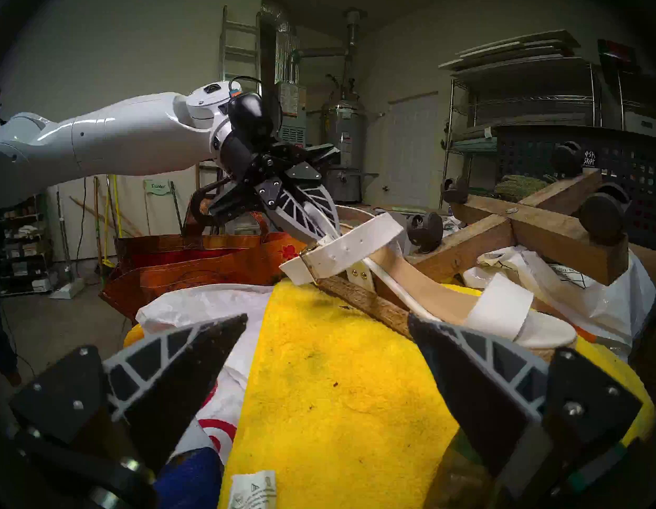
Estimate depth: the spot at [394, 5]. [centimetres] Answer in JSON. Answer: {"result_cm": 253.6}
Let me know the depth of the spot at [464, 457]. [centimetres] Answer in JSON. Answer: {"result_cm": 9.3}
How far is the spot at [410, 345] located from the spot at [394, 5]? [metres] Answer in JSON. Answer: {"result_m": 3.961}
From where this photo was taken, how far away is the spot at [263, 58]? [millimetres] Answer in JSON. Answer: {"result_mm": 2604}
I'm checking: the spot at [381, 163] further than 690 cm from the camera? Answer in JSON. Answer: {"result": false}
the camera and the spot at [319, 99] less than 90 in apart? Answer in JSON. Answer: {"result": false}
